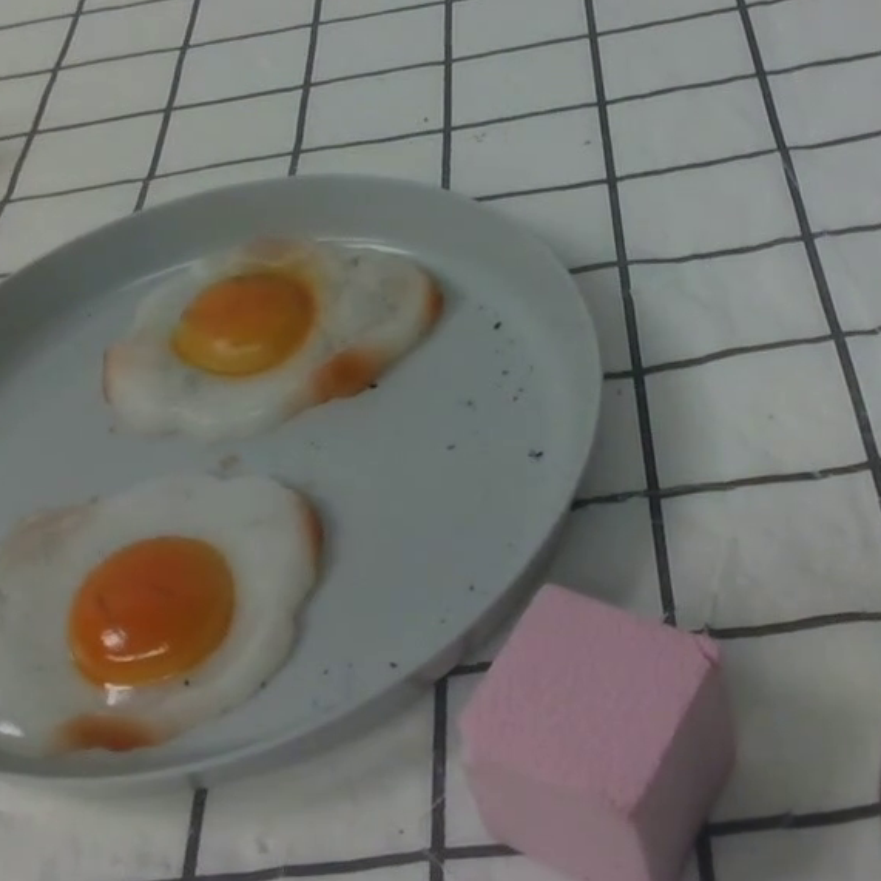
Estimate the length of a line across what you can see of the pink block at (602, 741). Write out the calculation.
Real size ≈ 4.7 cm
Edges: (479, 682), (717, 796)
Apparent size = √((717 − 479)² + (796 − 682)²) = 264 px
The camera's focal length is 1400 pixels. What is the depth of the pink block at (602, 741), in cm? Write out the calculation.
Distance = focal length × real size ÷ apparent size = 1400 × 4.7 ÷ 264 = 24.9 cm
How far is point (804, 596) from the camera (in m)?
0.280
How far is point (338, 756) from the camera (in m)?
0.277
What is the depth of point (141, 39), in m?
0.519
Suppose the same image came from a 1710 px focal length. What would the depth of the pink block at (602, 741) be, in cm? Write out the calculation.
Distance = focal length × real size ÷ apparent size = 1710 × 4.7 ÷ 264 = 30.4 cm
